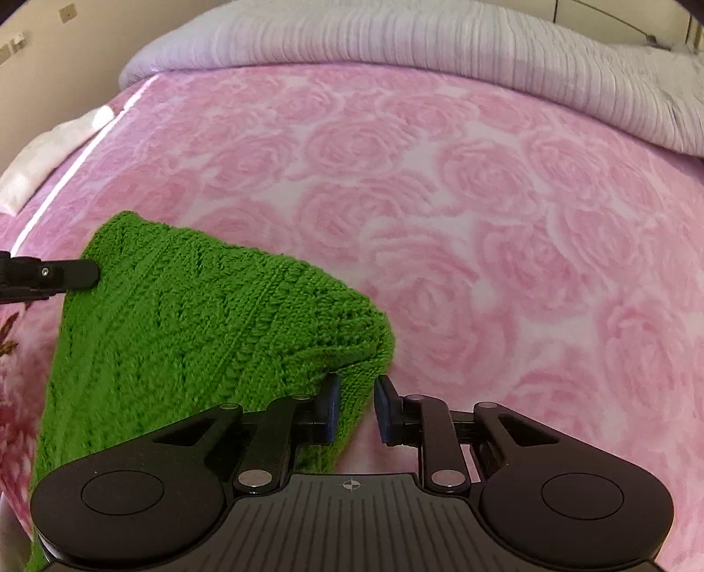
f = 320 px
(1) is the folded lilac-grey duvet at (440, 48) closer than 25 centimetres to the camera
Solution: no
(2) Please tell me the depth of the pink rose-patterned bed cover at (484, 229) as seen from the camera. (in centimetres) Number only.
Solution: 24.7
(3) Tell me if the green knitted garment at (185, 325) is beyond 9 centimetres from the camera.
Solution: yes
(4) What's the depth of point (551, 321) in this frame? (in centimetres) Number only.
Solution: 19.4
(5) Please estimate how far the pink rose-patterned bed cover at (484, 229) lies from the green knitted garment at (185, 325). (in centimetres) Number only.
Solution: 22.9
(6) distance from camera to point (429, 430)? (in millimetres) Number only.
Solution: 77
